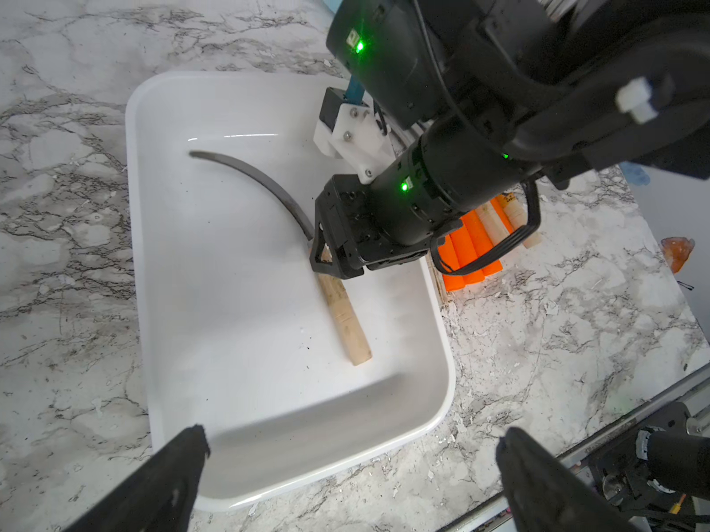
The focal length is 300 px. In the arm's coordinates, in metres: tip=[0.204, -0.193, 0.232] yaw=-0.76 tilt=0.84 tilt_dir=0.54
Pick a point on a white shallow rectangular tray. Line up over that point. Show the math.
White shallow rectangular tray: at (249, 370)
Going straight down, the gripper lands at: (283, 399)
Gap right in the image ≈ -0.034 m
Gap up in the image ≈ 0.026 m
Image right, in the arm's axes = (cos(yaw), sin(yaw)) = (cos(-0.76), sin(-0.76)) = (0.725, -0.689)
Image up, in the arm's axes = (-sin(yaw), cos(yaw)) = (0.689, 0.725)
Move = gap right × image right + gap up × image up = -0.034 × (0.725, -0.689) + 0.026 × (0.689, 0.725) = (-0.007, 0.042) m
New position = tip + move = (0.204, -0.193) + (-0.007, 0.042) = (0.197, -0.151) m
Distance to move = √((-0.007)² + 0.042²) = 0.043 m
Lined up before the move (within 0.02 m)? 0.043 ≥ 0.02, so no
